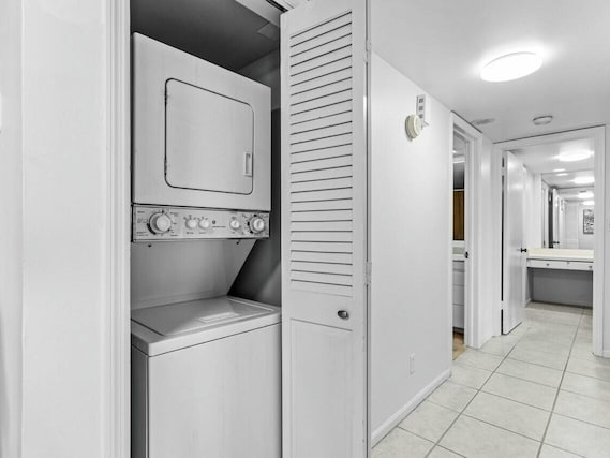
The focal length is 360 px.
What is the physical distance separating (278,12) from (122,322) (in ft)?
4.24

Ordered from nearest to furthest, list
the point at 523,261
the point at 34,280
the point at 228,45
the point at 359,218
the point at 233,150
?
the point at 34,280, the point at 359,218, the point at 233,150, the point at 228,45, the point at 523,261

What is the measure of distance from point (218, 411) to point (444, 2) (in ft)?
6.33

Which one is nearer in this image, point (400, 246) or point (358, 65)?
point (358, 65)

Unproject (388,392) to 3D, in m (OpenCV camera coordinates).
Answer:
(0.51, 1.00, 2.22)

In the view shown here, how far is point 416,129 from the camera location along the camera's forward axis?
7.87ft

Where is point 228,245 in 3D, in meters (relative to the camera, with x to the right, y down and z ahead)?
(-0.35, 0.07, 1.63)

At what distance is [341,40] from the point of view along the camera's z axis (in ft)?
3.93

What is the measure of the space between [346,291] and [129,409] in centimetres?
71

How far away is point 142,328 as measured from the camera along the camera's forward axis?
120 cm

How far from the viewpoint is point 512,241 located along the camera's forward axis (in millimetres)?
4258

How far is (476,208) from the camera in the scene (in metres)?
3.64

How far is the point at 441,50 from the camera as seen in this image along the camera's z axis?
2060 mm

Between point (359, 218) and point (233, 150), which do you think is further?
point (233, 150)

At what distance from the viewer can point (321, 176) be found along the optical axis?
125 centimetres

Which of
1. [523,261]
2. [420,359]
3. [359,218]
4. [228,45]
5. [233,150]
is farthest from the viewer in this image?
[523,261]

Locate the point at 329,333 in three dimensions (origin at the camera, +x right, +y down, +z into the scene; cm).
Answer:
(8, 36, 124)

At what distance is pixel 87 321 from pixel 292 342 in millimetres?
713

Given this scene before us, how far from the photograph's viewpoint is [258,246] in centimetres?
176

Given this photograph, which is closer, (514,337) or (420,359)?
(420,359)

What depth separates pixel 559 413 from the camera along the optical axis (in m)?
2.44

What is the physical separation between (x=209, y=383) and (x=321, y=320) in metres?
0.43

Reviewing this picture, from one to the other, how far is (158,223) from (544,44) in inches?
86.8
